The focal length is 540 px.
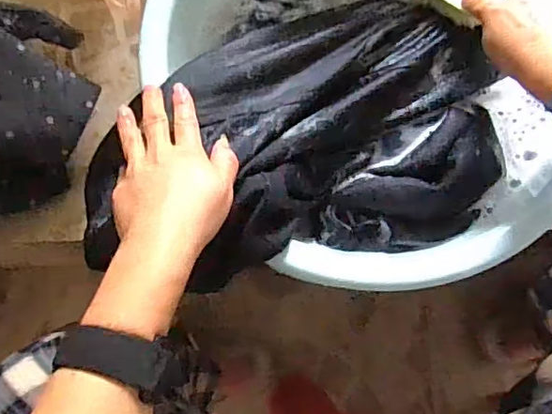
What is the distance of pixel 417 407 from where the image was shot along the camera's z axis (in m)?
0.831

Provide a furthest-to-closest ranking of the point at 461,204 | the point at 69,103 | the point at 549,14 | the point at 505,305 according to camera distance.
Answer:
1. the point at 505,305
2. the point at 69,103
3. the point at 461,204
4. the point at 549,14

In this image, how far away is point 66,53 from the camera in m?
0.639

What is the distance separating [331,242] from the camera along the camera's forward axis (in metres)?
0.492

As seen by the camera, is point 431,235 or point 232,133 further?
point 431,235

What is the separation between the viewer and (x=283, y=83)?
468 mm

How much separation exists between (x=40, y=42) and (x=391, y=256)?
0.403m

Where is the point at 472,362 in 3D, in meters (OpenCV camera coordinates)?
(0.301, 0.236, 0.827)

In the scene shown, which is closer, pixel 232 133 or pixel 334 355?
pixel 232 133

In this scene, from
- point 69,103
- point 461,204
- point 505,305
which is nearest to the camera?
point 461,204

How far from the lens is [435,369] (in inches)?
33.19

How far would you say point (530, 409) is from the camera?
473mm

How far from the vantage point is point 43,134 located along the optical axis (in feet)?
1.816

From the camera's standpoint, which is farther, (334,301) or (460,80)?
(334,301)

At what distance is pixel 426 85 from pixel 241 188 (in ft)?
0.733

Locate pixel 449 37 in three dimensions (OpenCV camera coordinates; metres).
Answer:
(0.171, -0.167, 0.511)

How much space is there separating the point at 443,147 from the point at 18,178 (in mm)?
425

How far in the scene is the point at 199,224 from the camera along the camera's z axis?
0.362m

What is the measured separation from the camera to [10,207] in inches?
23.00

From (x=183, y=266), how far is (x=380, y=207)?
0.694ft

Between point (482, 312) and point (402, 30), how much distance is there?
495mm

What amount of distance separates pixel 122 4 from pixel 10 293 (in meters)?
0.527

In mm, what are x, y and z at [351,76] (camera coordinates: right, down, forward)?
(71, -121, 491)
